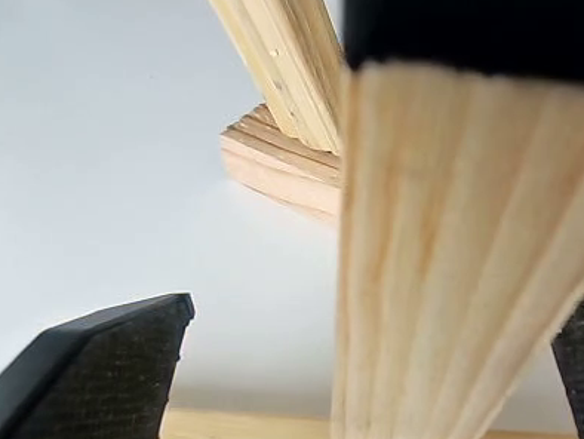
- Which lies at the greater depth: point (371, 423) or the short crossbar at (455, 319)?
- That would be point (371, 423).
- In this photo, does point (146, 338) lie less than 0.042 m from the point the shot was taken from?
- nope
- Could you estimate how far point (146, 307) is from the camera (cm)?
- Looks like 8.5 cm.
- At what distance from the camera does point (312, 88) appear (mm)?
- Its depth is about 165 mm.
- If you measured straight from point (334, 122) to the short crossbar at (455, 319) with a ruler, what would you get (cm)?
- About 13.0 cm, straight-line.
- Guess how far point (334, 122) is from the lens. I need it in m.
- Around 0.176 m.
